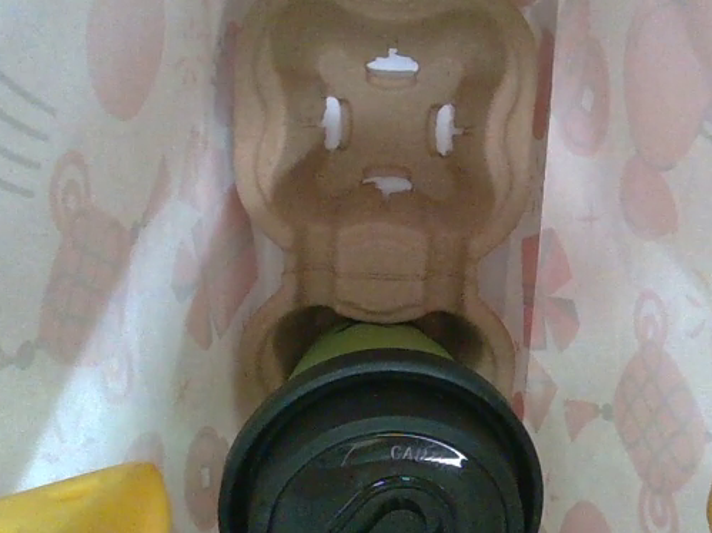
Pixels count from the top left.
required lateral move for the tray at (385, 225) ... Left.
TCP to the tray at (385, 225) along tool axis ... 13.0 centimeters.
